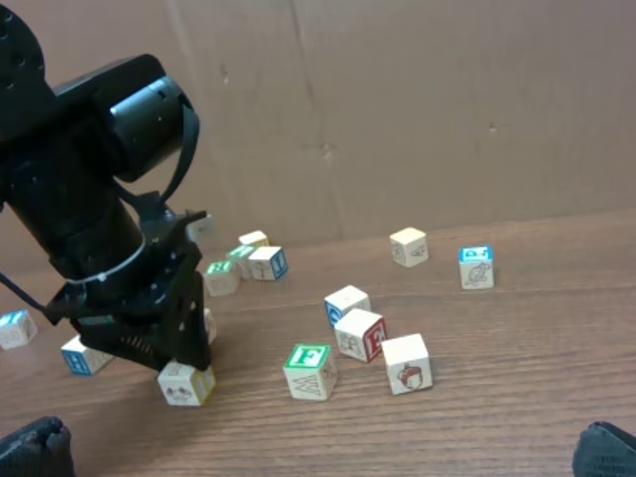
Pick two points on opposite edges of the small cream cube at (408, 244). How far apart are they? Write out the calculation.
Real size: about 4.2 cm
Edges: (406, 228), (412, 266)
Size in pixels = sqrt((412 - 406)^2 + (266 - 228)^2) = 38 px
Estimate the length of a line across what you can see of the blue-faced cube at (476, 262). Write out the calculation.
Real size: about 4.0 cm
Edges: (476, 246), (476, 288)
Size in pixels = 288 - 246 = 42 px
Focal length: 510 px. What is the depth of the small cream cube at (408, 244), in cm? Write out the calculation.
Distance = focal length * real size / size in pixels = 510 * 4.2 / 38 = 56.4 cm
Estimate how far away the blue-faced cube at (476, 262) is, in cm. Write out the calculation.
Distance = focal length * real size / size in pixels = 510 * 4.0 / 42 = 48.6 cm
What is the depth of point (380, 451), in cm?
33.0
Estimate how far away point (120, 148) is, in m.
0.306
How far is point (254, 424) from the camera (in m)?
0.377
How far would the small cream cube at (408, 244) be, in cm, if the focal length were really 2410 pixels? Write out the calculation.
Distance = focal length * real size / size in pixels = 2410 * 4.2 / 38 = 266.4 cm
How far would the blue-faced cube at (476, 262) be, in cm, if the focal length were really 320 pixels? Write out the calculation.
Distance = focal length * real size / size in pixels = 320 * 4.0 / 42 = 30.5 cm
